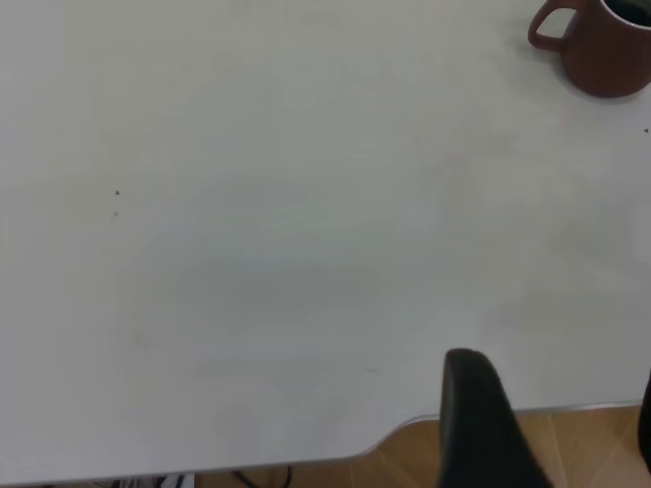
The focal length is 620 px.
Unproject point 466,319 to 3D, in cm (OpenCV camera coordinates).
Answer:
(10.6, 5.4, 49.4)

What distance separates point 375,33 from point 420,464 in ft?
2.870

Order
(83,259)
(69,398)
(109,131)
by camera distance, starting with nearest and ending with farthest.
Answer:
(69,398) < (83,259) < (109,131)

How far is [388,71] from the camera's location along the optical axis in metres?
0.598

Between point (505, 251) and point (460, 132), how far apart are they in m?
0.122

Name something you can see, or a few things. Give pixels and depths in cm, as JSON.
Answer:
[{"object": "cup", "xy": [601, 47], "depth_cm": 54.2}]

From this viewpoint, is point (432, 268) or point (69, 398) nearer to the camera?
point (69, 398)

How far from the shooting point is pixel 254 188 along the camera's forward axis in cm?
54.2

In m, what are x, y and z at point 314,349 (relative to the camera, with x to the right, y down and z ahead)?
(-0.014, 0.076, 0.483)

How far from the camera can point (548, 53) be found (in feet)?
1.995

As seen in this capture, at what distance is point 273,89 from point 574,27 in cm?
27.9

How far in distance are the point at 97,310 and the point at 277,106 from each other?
24.1cm

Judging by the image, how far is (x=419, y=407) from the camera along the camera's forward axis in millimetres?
465

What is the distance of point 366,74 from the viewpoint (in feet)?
1.954

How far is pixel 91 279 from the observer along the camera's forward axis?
0.505m

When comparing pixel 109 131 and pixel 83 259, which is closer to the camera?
pixel 83 259

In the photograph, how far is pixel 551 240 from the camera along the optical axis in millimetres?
524

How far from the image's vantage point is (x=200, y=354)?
1.576 feet
